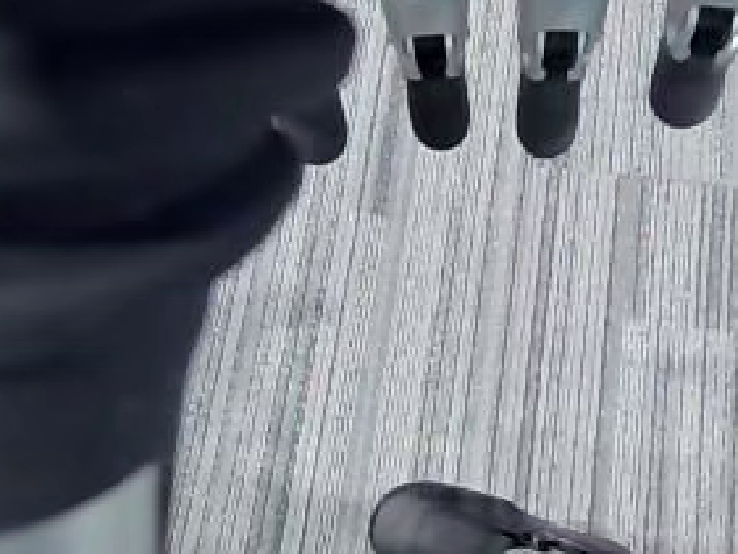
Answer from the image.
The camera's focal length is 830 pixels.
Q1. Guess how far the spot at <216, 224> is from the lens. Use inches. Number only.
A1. 2.7

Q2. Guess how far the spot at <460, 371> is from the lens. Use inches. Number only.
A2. 24.9

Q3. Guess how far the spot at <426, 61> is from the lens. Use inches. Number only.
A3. 8.3

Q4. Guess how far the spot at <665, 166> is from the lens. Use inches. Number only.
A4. 25.6

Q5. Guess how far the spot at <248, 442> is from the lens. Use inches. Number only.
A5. 25.3

